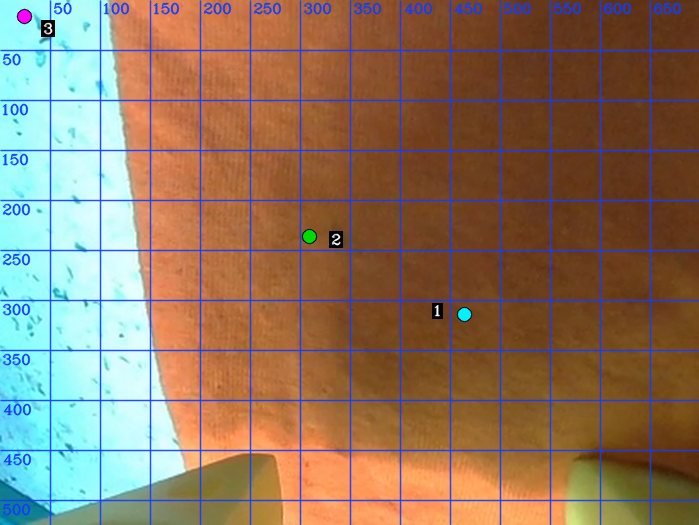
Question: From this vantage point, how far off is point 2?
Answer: 9.4 cm.

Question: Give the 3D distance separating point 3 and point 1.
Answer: 8.7 cm.

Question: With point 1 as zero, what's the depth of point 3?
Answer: 2.7 cm.

